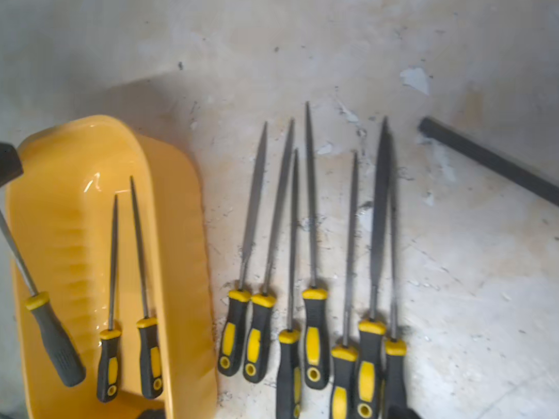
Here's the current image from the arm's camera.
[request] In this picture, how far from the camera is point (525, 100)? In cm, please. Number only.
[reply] 19
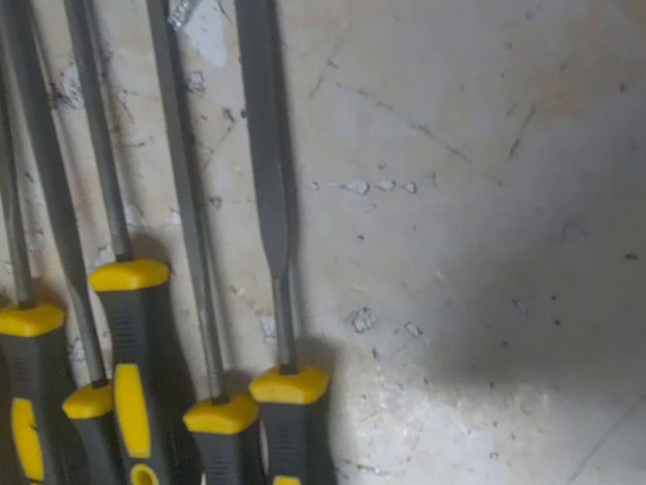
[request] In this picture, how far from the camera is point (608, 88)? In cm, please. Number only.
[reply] 10
